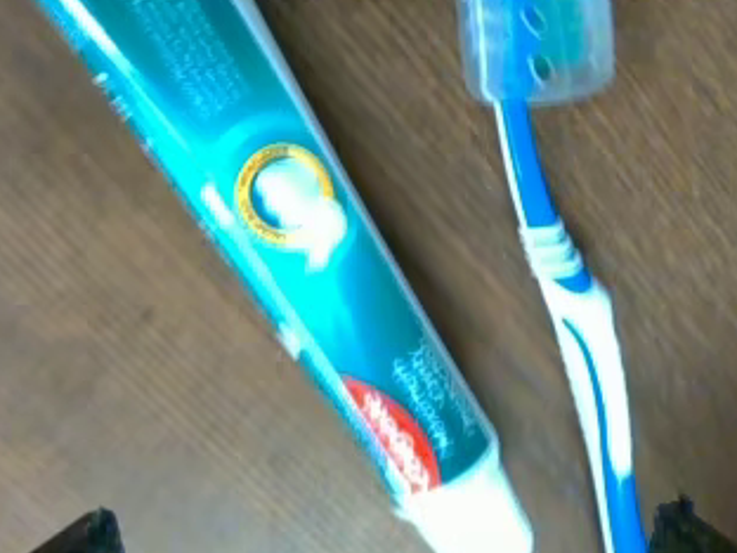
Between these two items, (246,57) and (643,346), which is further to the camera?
(643,346)

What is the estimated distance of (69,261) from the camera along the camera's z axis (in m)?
0.131

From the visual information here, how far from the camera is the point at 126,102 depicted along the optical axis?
116 millimetres

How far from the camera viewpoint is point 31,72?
0.125 meters

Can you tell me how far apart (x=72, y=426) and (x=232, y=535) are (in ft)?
0.118

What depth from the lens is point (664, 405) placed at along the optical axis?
158 mm

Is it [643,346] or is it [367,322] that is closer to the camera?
[367,322]

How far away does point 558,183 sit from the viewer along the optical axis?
14.5cm

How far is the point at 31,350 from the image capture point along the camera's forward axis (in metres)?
0.132

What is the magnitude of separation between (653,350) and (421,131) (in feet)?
0.216

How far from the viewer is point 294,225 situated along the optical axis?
11.8 cm

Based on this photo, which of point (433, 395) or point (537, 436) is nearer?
point (433, 395)

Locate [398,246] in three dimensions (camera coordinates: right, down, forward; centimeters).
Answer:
(0.6, -0.5, 14.1)

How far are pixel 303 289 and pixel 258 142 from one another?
0.023m

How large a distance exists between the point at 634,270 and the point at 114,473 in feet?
0.347

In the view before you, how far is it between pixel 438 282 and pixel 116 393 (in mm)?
61

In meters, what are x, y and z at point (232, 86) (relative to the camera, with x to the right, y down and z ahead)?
(-0.020, -0.029, 0.116)

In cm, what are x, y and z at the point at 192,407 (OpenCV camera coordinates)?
(-3.2, 2.4, 13.9)

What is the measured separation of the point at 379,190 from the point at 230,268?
30mm

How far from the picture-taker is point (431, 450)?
12.6cm

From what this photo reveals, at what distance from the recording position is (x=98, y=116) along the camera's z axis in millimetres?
128
